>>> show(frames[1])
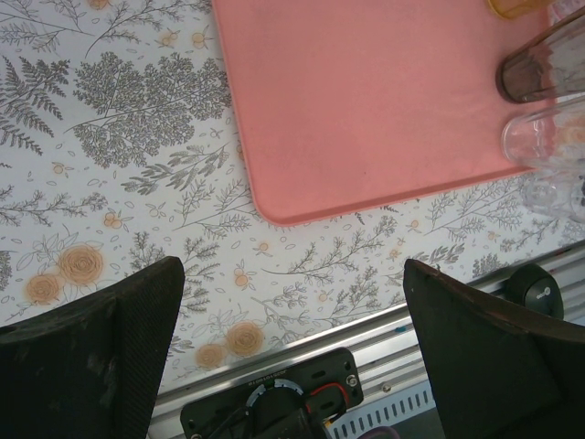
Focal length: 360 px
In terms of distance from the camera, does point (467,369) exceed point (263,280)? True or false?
false

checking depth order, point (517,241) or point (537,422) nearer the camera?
point (537,422)

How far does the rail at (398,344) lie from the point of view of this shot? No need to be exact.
approximately 43 centimetres

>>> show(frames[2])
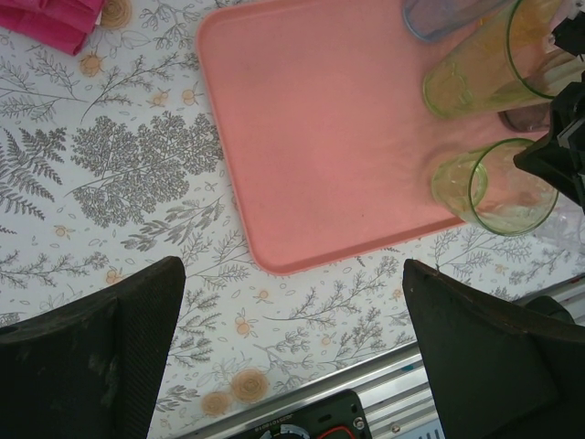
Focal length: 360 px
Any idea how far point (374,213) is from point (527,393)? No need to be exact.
approximately 33 centimetres

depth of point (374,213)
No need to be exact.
approximately 39 centimetres

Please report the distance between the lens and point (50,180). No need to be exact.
approximately 34 centimetres

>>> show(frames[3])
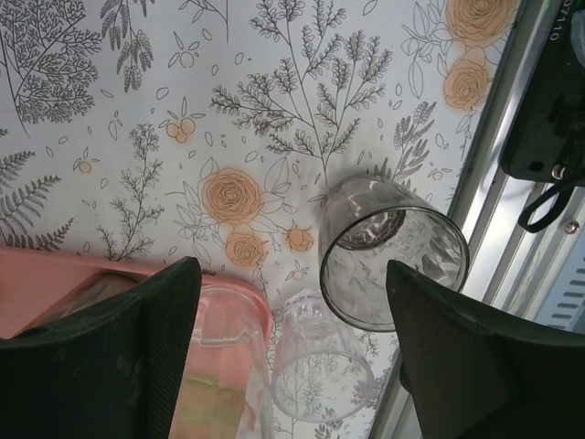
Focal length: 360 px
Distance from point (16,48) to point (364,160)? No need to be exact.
approximately 21 centimetres

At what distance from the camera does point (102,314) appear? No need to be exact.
approximately 9 centimetres

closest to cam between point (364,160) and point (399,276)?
point (399,276)

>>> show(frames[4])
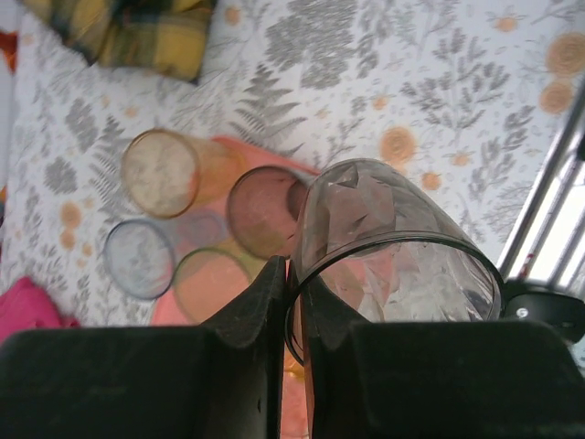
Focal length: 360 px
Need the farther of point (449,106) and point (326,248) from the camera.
point (449,106)

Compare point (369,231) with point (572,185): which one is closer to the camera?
point (369,231)

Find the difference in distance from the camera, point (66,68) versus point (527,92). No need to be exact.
approximately 14 centimetres

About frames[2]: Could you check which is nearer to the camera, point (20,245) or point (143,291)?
point (143,291)

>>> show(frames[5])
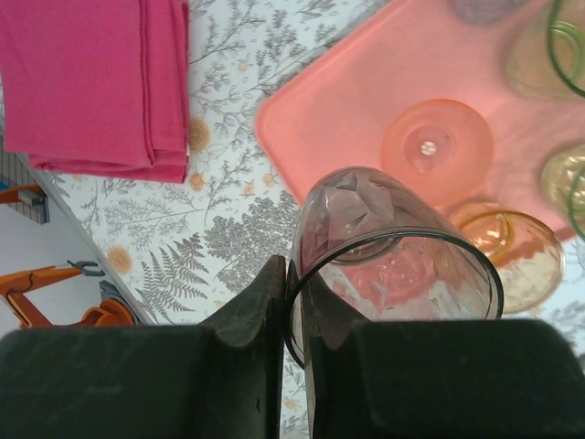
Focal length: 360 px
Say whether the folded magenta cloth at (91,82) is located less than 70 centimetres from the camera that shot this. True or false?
true

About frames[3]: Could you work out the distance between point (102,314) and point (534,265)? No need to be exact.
approximately 30 centimetres

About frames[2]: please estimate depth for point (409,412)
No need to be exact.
approximately 43 centimetres

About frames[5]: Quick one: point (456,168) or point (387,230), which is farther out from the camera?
point (456,168)

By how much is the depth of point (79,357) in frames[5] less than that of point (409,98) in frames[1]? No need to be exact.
36 centimetres

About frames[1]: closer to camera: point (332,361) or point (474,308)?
point (474,308)

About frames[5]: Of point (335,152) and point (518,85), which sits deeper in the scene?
point (335,152)

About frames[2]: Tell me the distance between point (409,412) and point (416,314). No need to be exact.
approximately 37 centimetres

